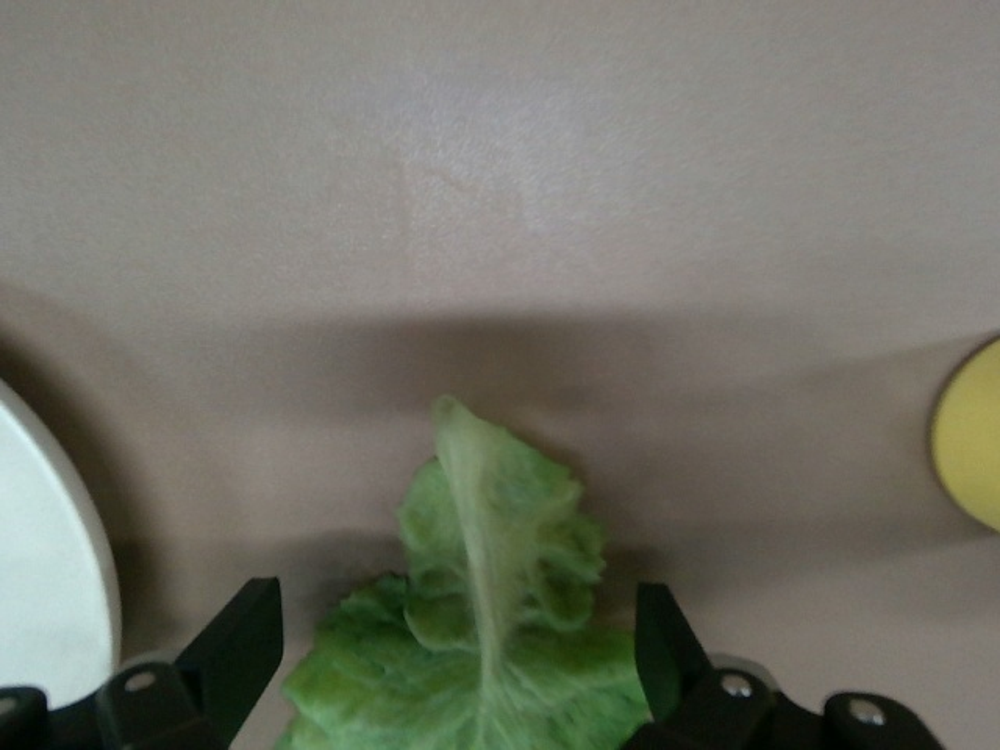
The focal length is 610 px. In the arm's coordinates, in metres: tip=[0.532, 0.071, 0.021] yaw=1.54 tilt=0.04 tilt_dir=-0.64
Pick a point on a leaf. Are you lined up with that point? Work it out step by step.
Leaf: at (488, 633)
Where the gripper would land: (466, 582)
Offset right in the image ≈ 0.005 m
Offset up in the image ≈ -0.015 m
Image right, in the arm's axes = (cos(yaw), sin(yaw)) = (cos(1.54), sin(1.54)) = (0.031, 1.000)
Image up, in the arm's axes = (-sin(yaw), cos(yaw)) = (-1.000, 0.031)
Move = offset right · image right + offset up · image up = 0.005 · (0.031, 1.000) + (-0.015) · (-1.000, 0.031) = (0.015, 0.005) m
Target = tip + move = (0.532, 0.071) + (0.015, 0.005) = (0.547, 0.076) m
Length of the move = √(0.015² + 0.005²) = 0.016 m
Lined up (within 0.02 m)? 0.016 < 0.02, so yes
